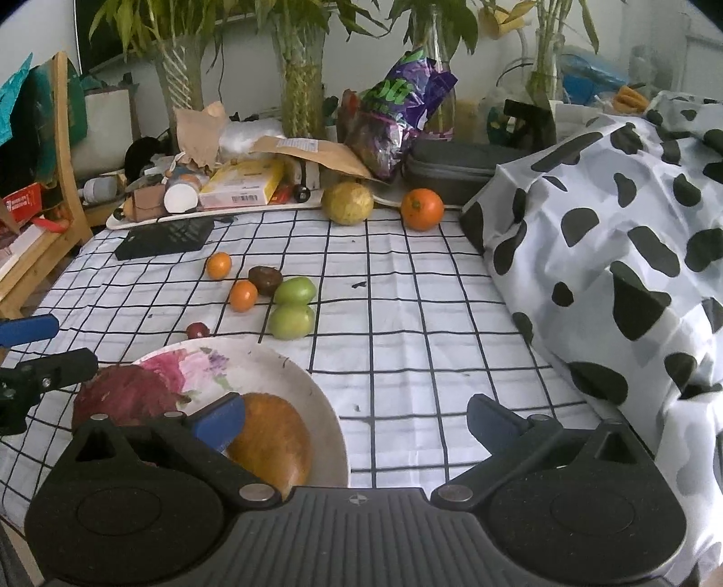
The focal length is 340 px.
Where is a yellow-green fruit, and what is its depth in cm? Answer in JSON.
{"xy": [347, 203], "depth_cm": 38.5}
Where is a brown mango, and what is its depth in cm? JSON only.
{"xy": [276, 445], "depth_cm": 17.0}
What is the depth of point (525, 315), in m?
0.28
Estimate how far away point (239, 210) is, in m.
0.43
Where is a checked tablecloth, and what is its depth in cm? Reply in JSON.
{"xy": [407, 316], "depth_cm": 29.5}
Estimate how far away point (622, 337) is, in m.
0.20
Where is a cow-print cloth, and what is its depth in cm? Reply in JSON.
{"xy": [610, 253], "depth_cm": 25.2}
